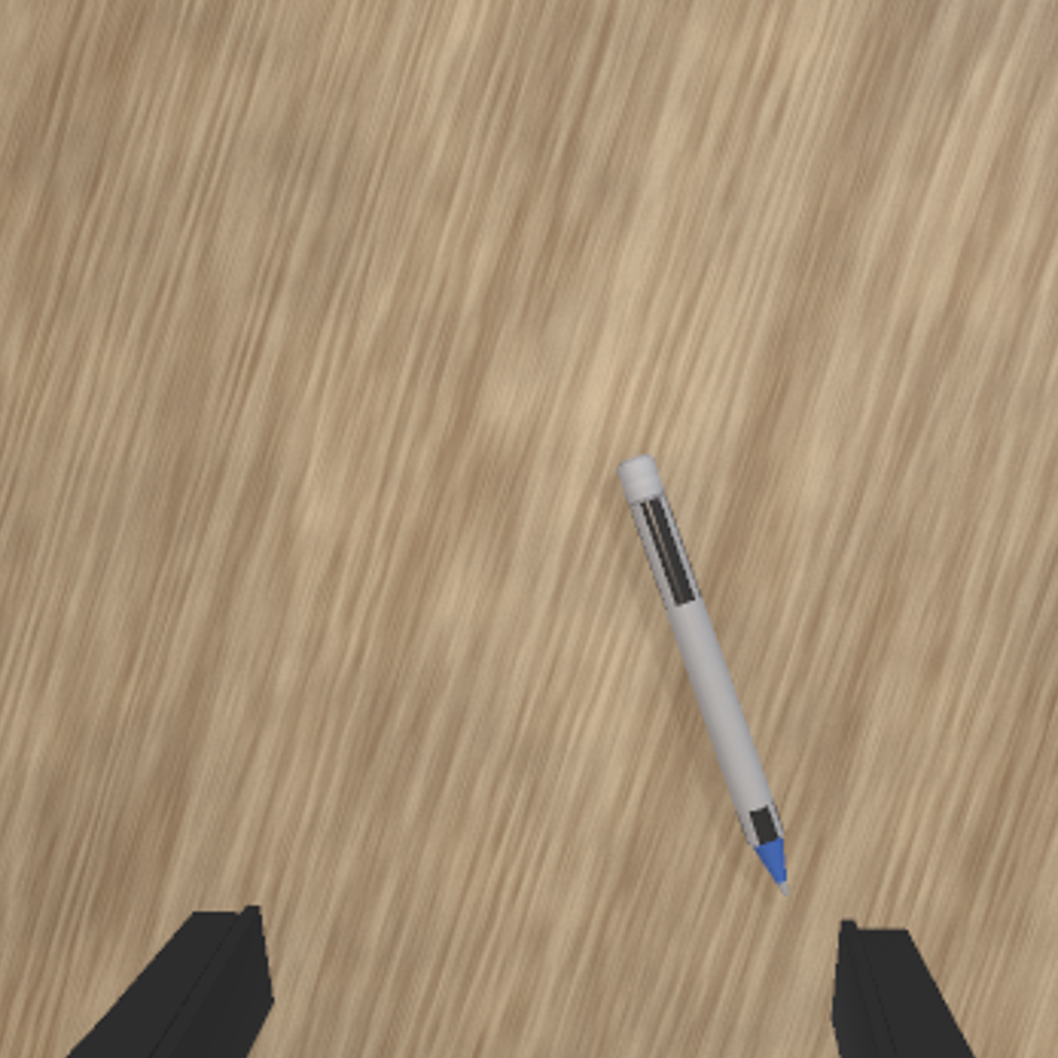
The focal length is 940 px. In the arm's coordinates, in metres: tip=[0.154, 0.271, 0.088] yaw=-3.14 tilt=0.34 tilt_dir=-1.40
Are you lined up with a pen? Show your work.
Pen: pixel (705, 663)
Spot straight below the gripper: (634, 750)
Error right in the image ≈ 0.016 m
Error up in the image ≈ 0.022 m
Image right, in the arm's axes = (cos(yaw), sin(yaw)) = (cos(-3.14), sin(-3.14)) = (-1.000, -0.002)
Image up, in the arm's axes = (-sin(yaw), cos(yaw)) = (0.002, -1.000)
Move = error right · image right + error up · image up = 0.016 · (-1.000, -0.002) + 0.022 · (0.002, -1.000) = (-0.016, -0.022) m
Goal = tip + move = (0.154, 0.271) + (-0.016, -0.022) = (0.138, 0.249) m
Length of the move = √((-0.016)² + (-0.022)²) = 0.027 m
Lined up (within 0.02 m)? 0.027 ≥ 0.02, so no
